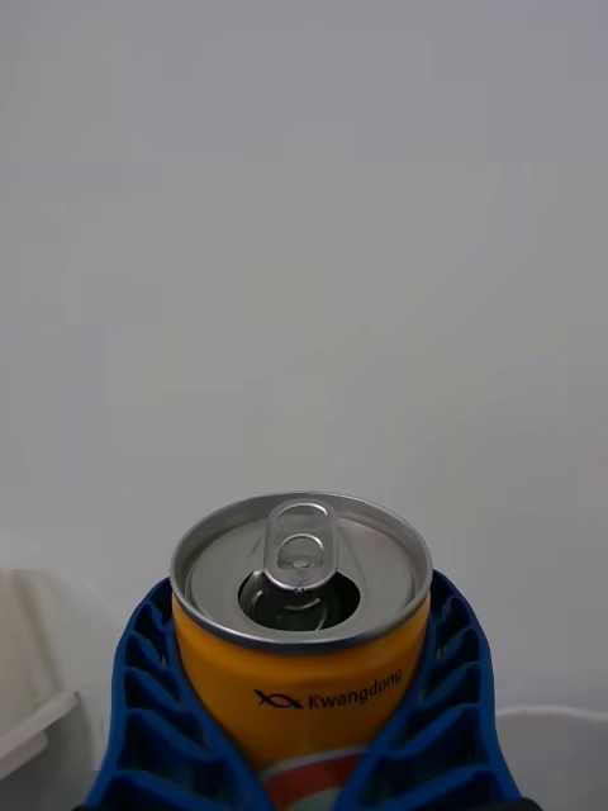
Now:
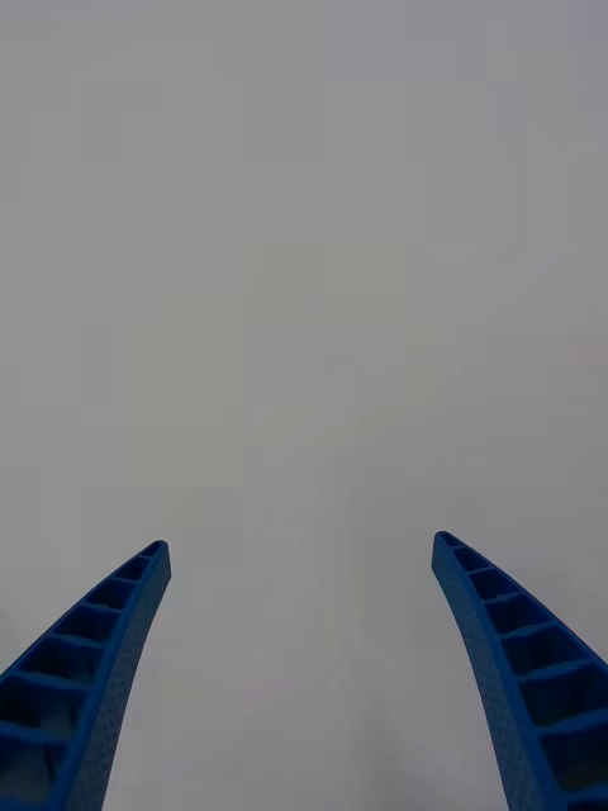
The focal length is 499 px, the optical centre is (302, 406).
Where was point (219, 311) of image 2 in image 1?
[282, 406]
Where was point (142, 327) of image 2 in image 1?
[233, 426]
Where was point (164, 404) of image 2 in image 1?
[256, 473]
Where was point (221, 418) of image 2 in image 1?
[296, 473]
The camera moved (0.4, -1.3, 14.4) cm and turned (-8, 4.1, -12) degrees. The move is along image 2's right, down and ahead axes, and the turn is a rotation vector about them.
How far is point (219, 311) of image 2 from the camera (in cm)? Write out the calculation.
Match in image 1: (282, 406)
Lens distortion: small
With the camera's turn undone = (282, 406) rotated by (8, -4.1, 12) degrees = (254, 328)
Parallax in x = 254 - 219 = 35 px
Pixels from centre = 254 - 302 = -48 px
Depth = (focal length * move right - pixels from centre * move ahead) / parallax = (499 * 0.4 - (-48) * 14.4) / 35 = (199.6 - (-691.2)) / 35 = 890.8 / 35 = 25.5 cm
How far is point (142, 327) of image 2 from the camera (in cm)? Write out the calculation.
Match in image 1: (233, 426)
Lens distortion: small
With the camera's turn undone = (233, 426) rotated by (8, -4.1, 12) degrees = (200, 338)
Parallax in x = 200 - 142 = 58 px
Pixels from centre = 200 - 302 = -102 px
Depth = (focal length * move right - pixels from centre * move ahead) / parallax = (499 * 0.4 - (-102) * 14.4) / 58 = (199.6 - (-1468.8)) / 58 = 1668.4 / 58 = 28.8 cm
